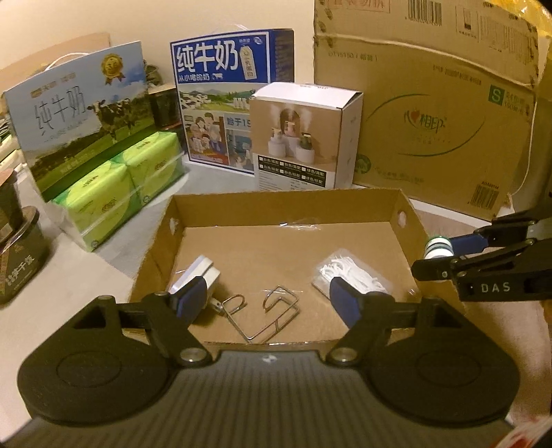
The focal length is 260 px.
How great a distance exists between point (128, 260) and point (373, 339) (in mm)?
361

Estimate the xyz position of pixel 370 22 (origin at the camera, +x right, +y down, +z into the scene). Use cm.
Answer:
(15.4, -29.7, 28.2)

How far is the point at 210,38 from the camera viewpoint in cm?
35.4

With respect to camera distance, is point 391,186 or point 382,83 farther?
point 391,186

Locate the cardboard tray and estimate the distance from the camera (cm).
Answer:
(407,221), 32.0 cm

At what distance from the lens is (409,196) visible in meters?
0.429

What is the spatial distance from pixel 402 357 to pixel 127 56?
520mm

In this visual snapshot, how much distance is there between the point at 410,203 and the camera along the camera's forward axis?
31.3cm

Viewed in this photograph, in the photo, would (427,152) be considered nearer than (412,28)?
No

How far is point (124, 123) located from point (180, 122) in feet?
0.504

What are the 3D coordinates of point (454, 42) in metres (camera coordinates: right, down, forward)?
(0.273, -0.260, 0.234)

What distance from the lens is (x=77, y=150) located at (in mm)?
325

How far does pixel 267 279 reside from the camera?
310 millimetres

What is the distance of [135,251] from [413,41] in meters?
0.526

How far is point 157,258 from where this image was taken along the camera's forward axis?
0.919 ft

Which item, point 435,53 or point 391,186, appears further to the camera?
point 391,186

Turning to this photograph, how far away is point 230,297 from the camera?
29.1 cm

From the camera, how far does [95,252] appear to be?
34.6 centimetres
